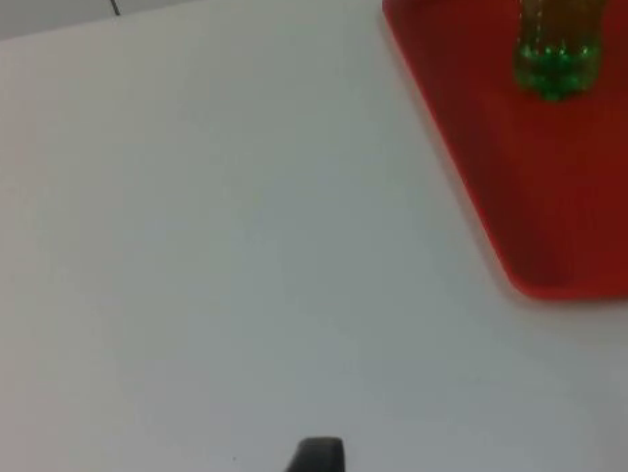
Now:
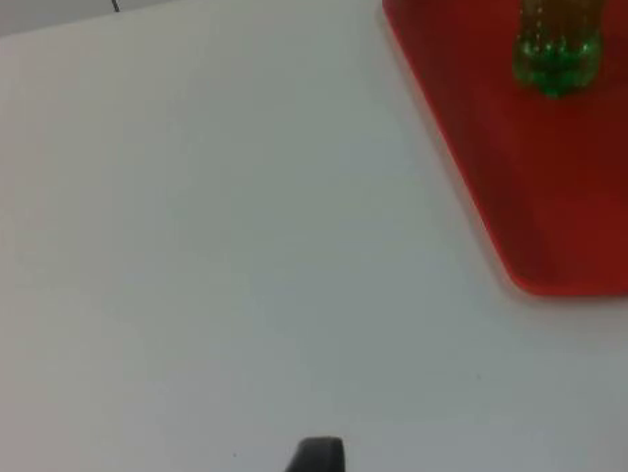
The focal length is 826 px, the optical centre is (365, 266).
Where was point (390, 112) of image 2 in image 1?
[391, 116]
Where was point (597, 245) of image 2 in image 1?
[598, 249]
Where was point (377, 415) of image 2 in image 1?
[378, 420]
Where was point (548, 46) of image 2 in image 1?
[548, 50]
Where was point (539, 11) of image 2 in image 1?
[539, 15]
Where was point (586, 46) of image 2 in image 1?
[587, 49]
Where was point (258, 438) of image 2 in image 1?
[259, 444]
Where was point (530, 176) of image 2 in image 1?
[530, 180]
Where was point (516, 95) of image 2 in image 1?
[516, 98]
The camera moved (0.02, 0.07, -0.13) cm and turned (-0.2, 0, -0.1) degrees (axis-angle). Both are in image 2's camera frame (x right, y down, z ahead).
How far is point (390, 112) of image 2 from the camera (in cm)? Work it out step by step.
Same point in image 1: (391, 116)
Lens distortion: small
With the camera's turn undone = (391, 116) rotated by (0.2, 0, 0.1) degrees = (391, 113)
Shift in x = 391 - 390 = 1 px, too small to triangulate
Estimated depth ≈ 61.2 cm
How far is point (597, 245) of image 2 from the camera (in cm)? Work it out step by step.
Same point in image 1: (598, 249)
Lens distortion: small
With the camera's turn undone = (598, 249) rotated by (0.2, 0, 0.1) degrees = (598, 247)
Shift in y = 247 - 245 = 2 px, too small to triangulate
Estimated depth ≈ 51.1 cm
